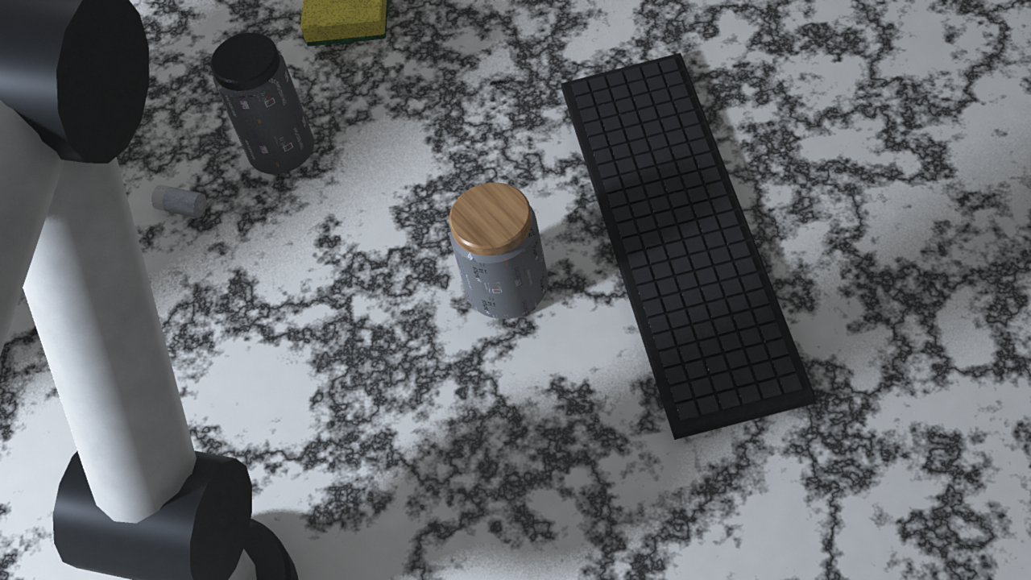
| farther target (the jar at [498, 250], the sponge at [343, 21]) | The sponge |
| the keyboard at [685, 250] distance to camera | 1.42 metres |
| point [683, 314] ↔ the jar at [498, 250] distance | 0.19 metres |
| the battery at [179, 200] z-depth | 1.53 metres |
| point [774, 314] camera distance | 1.37 metres |
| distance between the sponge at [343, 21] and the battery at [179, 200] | 0.28 metres |
